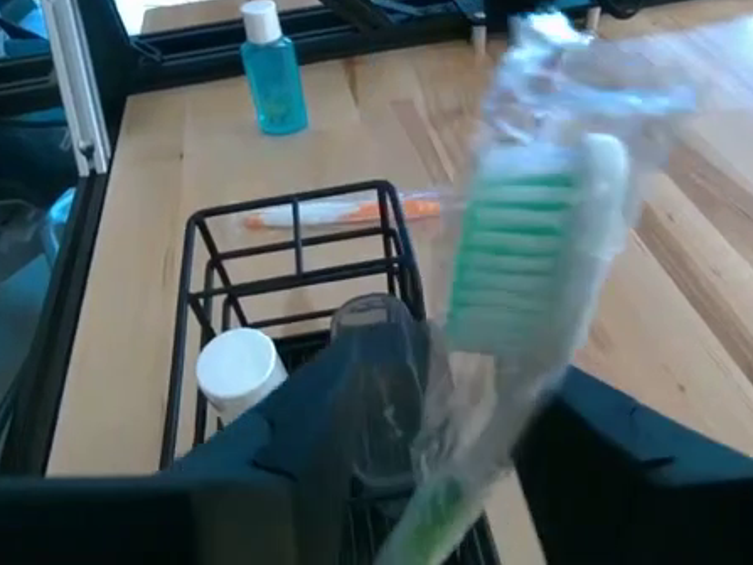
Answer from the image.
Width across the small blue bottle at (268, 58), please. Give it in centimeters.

4 centimeters

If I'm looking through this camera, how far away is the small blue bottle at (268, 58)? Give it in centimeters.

37 centimeters

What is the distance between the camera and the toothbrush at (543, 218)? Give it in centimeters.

8 centimeters

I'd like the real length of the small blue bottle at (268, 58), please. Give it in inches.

4 inches

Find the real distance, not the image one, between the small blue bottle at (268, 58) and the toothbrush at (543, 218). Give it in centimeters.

33 centimeters

